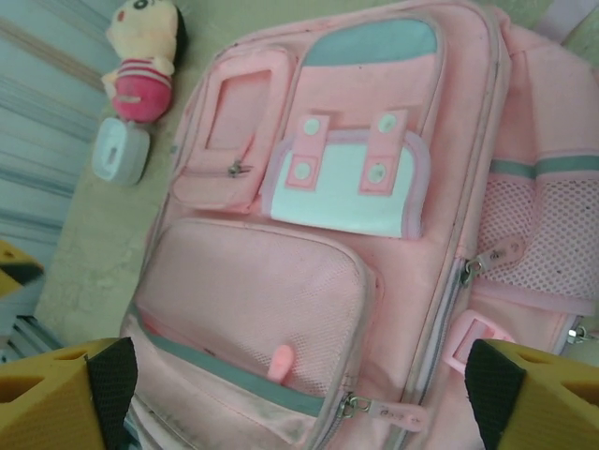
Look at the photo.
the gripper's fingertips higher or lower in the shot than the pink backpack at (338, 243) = lower
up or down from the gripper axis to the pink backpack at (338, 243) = down
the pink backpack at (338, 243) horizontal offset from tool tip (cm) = 2.2 right
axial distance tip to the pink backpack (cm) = 13.0
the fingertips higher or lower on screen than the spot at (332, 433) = higher
